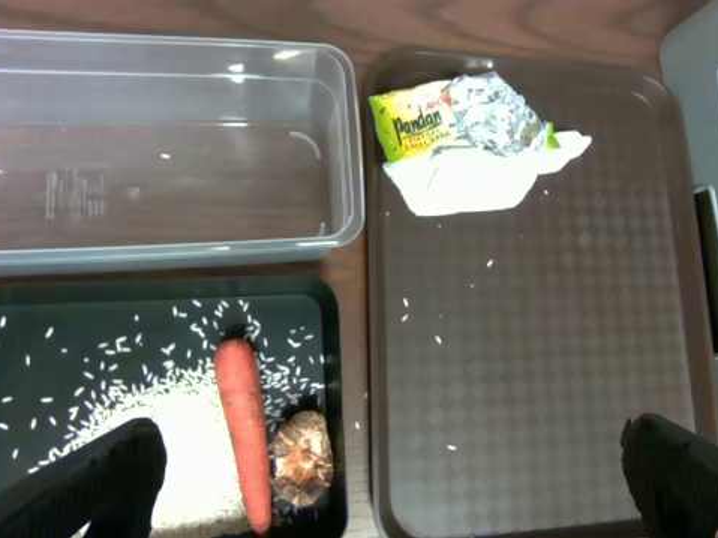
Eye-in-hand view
[INFO] gripper approach distance the carrot: 19.7cm
[INFO] the carrot left or right of hand: Left
[INFO] fingertip-to-black tray located at (89, 309) lateral offset: Left: 21.7cm
[INFO] the black tray located at (89, 309) approach depth from the jaw tips: 22.4cm
